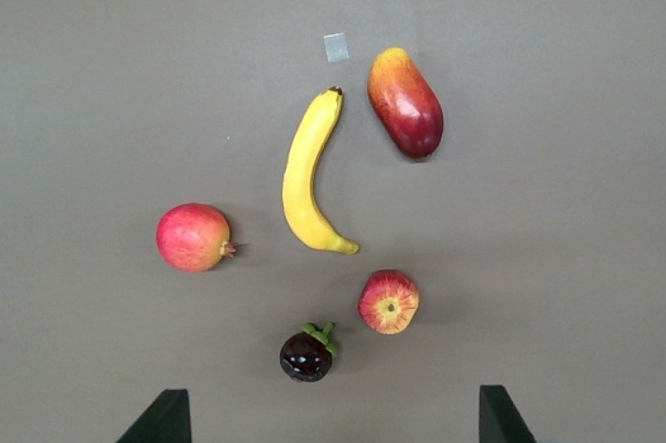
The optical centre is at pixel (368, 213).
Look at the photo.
1. Relative to the point where the closed fingertips meet, find the position of the banana along the camera axes x right, y down, z forward. Give the answer in inches.
(-2.2, -4.2, 15.0)
2. What is the position of the dark purple mangosteen expressed in the camera frame? Axes: x right, y down, z forward. Answer in inches.
(-2.7, 6.3, 22.0)
3. Tell me the x, y and z of the oblong red-and-yellow mango as seen from the camera, in inches, with x right, y down, z forward.
(1.5, -4.5, 20.0)
